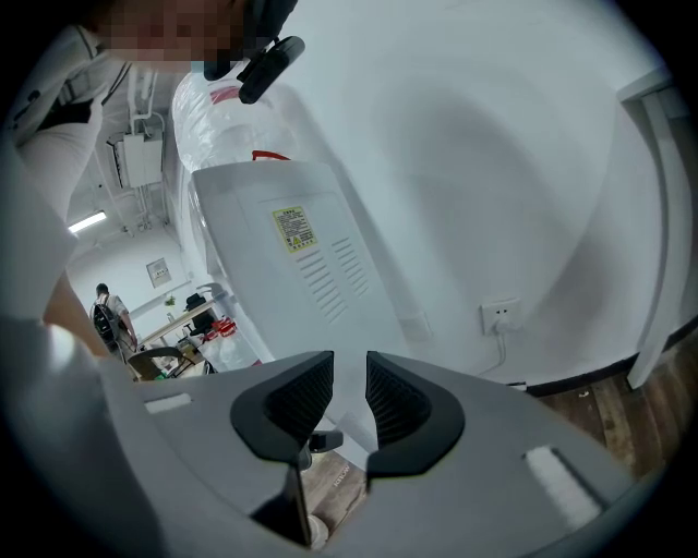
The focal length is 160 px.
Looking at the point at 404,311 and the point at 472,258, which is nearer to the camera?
the point at 472,258

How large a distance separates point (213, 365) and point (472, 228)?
1.504 meters

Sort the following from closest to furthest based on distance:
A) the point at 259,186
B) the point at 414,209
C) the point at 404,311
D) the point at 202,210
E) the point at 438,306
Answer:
the point at 202,210 → the point at 259,186 → the point at 414,209 → the point at 438,306 → the point at 404,311

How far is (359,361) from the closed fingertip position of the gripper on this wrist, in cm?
20.9

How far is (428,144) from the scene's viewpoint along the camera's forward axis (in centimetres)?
25.0

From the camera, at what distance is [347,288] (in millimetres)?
298

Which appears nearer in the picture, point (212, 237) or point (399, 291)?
point (212, 237)

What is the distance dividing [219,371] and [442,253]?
141.0cm

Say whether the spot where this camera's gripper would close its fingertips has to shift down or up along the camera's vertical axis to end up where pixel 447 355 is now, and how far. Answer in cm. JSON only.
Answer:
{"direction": "down", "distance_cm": 18.2}

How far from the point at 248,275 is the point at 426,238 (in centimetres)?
32.9

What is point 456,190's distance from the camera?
26.1 cm

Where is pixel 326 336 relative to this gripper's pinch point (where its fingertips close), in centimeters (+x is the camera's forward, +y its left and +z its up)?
(13.9, 3.0, -4.6)

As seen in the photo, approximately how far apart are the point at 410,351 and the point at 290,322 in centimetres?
37.0

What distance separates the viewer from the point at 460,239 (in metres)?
0.290

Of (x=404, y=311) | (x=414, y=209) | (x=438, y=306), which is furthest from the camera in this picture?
(x=404, y=311)

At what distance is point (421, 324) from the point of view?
401 mm

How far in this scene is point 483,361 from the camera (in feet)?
1.131

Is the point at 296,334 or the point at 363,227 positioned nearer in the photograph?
the point at 296,334

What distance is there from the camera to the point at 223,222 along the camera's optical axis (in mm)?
167

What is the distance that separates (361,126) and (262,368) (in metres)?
0.433

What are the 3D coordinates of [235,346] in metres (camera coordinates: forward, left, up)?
(0.807, 0.678, -0.433)

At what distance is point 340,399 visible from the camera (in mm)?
235

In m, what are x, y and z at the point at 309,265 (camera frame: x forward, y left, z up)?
(0.249, 0.063, 0.011)

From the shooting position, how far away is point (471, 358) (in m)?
0.361

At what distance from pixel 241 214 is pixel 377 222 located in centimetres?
27.5

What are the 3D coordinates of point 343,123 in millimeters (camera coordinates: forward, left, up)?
(303, 17, 344)

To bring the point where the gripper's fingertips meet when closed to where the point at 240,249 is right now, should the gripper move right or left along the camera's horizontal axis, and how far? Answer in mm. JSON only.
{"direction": "left", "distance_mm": 128}
